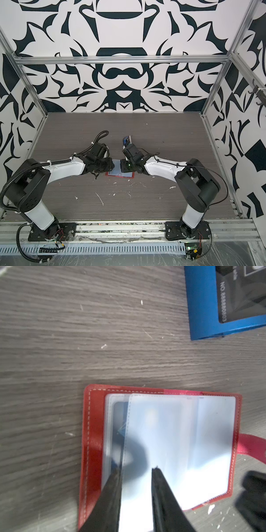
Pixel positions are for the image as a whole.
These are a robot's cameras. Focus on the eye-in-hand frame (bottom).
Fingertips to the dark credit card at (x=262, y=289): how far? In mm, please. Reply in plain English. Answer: Right now, the dark credit card at (x=262, y=289) is 147 mm from the gripper tips.
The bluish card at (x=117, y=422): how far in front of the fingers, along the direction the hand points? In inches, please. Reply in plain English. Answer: Along where the gripper points, the separation between its tips and the bluish card at (x=117, y=422) is 0.8 in.
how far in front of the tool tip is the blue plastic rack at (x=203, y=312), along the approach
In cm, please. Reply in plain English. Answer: The forward distance from the fingertips along the approach axis to the blue plastic rack at (x=203, y=312) is 6.9 cm.
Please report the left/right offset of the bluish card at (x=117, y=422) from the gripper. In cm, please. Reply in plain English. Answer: For the fingers to line up with the bluish card at (x=117, y=422), the hand should shift 1.0 cm to the left.
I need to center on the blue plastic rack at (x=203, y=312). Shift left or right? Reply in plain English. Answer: To center on the blue plastic rack at (x=203, y=312), the arm must translate right.
